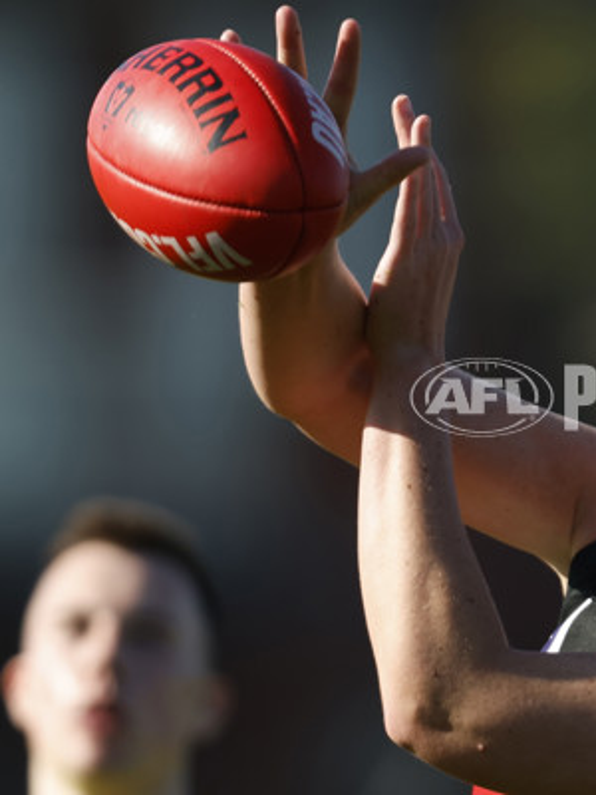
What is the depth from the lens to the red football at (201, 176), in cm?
1196.8
